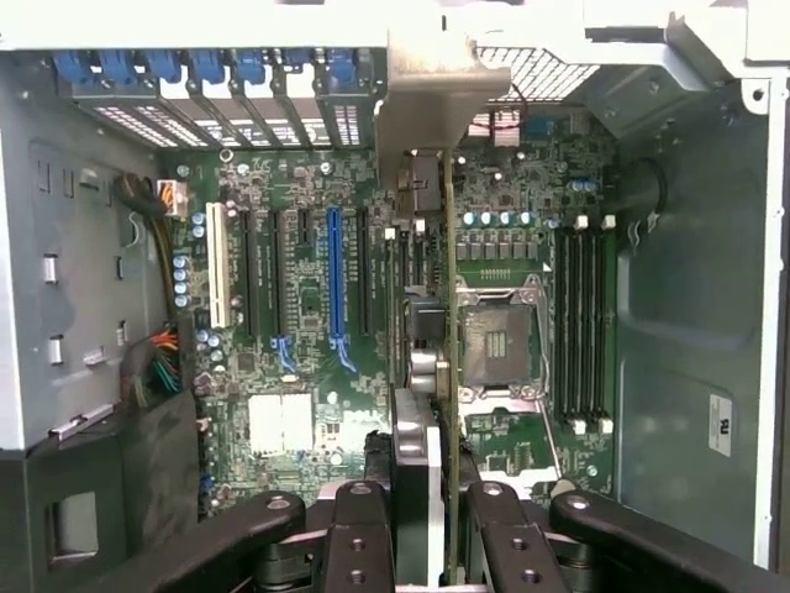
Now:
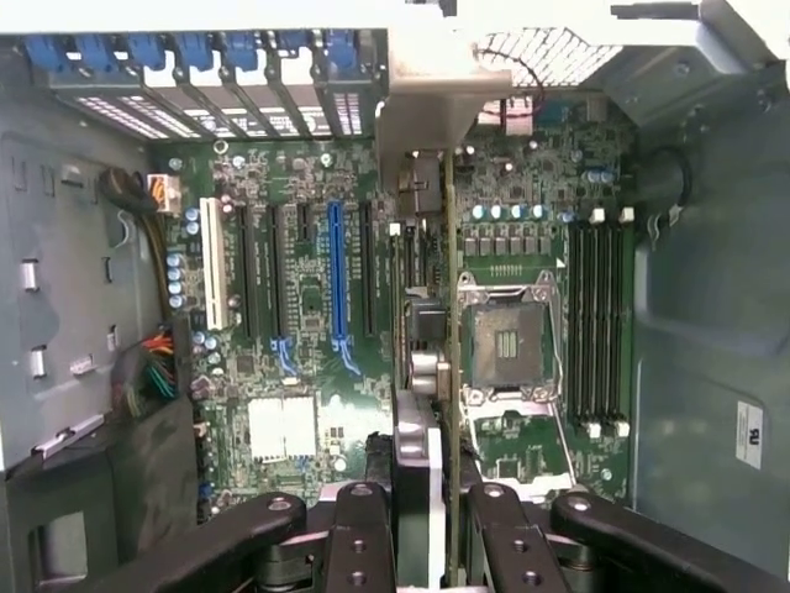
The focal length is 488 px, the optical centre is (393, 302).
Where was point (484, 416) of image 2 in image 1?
[474, 413]
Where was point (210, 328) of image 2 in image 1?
[213, 326]
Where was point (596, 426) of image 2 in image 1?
[582, 423]
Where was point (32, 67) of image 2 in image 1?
[58, 78]
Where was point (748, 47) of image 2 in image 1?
[708, 67]
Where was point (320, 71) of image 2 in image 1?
[321, 84]
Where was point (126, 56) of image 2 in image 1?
[143, 69]
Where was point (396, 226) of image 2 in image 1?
[391, 231]
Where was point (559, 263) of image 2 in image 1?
[546, 267]
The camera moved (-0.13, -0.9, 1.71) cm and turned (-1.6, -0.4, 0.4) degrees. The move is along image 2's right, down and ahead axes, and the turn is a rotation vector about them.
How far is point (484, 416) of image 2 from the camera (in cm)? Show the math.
Match in image 1: (474, 413)
Lens distortion: small
Corrected for the turn = (474, 413) rotated by (1.6, 0.4, -0.4) degrees = (478, 398)
Parallax in y = 398 − 416 = -18 px
Pixels from centre = 398 − 302 = 96 px
Depth = (focal length × move down − pixels from centre × move ahead) / parallax = (488 × (-0.9) − 96 × 1.71) / (-18) = (-439.2 − 164.16) / (-18) = -603.36 / (-18) = 33.5 cm
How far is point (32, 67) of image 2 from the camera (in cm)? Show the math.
Match in image 1: (58, 78)
Lens distortion: small
Corrected for the turn = (58, 78) rotated by (1.6, 0.4, -0.4) degrees = (57, 65)
Parallax in x = 57 − 32 = 25 px
Pixels from centre = 57 − 393 = -336 px
Depth = (focal length × move right − pixels from centre × move ahead) / parallax = (488 × (-0.13) − (-336) × 1.71) / 25 = (-63.44 − (-574.56)) / 25 = 511.12 / 25 = 20.4 cm
